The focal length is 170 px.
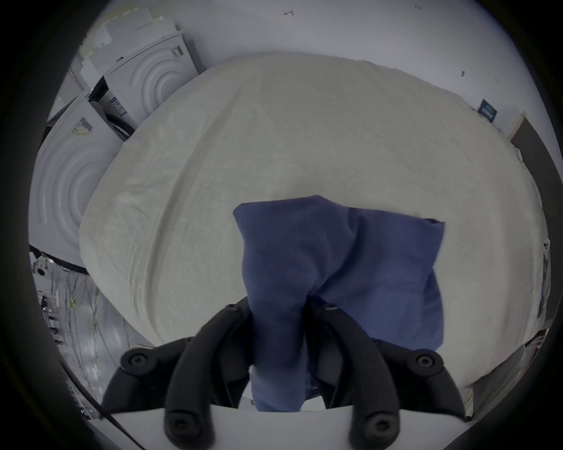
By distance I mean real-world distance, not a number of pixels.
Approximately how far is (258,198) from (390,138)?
0.241 meters

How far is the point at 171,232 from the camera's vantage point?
0.677 feet

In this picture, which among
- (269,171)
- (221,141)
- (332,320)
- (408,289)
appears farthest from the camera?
(221,141)

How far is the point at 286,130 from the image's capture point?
9.59 inches

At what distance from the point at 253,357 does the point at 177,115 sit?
1.797 ft

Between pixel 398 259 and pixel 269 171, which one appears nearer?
pixel 398 259

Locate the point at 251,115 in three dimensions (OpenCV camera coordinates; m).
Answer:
(-0.059, -0.212, 0.272)

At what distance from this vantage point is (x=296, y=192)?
0.659ft

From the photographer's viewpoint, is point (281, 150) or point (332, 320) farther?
point (281, 150)

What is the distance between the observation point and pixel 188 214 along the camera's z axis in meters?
0.212

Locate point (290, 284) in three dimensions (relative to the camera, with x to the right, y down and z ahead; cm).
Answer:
(0.5, 3.8, 10.4)

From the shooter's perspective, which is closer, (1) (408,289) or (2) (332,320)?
(2) (332,320)

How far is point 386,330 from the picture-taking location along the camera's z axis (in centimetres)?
13.4

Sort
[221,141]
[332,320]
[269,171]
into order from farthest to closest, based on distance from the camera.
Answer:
1. [221,141]
2. [269,171]
3. [332,320]

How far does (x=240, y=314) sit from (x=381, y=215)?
0.169m

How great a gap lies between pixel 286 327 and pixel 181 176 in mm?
266

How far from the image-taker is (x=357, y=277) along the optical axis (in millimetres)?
149

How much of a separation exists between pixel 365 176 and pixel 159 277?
31.6 centimetres

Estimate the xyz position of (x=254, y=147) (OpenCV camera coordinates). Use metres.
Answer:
(-0.042, -0.121, 0.237)

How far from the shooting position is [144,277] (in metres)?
0.189

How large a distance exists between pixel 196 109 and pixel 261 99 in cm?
18.7

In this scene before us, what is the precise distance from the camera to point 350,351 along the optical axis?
0.052m

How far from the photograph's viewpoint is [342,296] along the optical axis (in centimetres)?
14.4
